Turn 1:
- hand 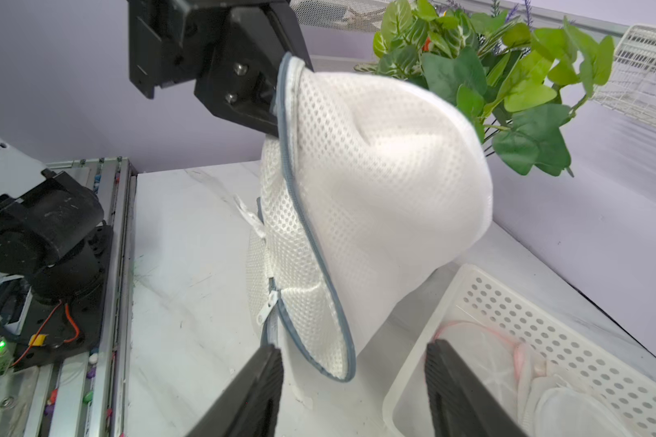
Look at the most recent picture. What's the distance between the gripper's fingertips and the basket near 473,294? 400 millimetres
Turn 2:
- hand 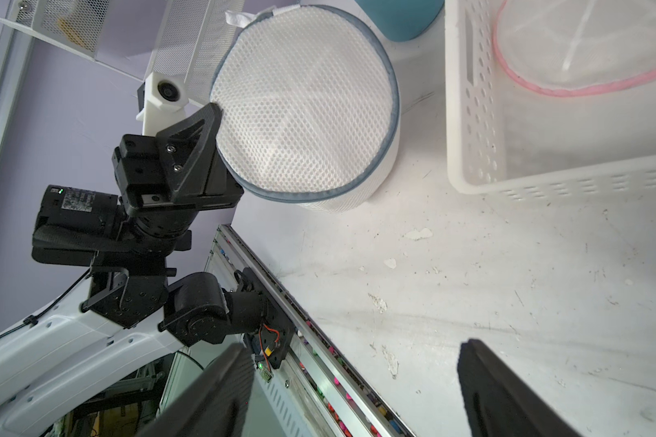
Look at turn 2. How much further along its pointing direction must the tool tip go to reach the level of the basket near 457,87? 166 millimetres
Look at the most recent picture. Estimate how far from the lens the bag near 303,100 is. 222 millimetres
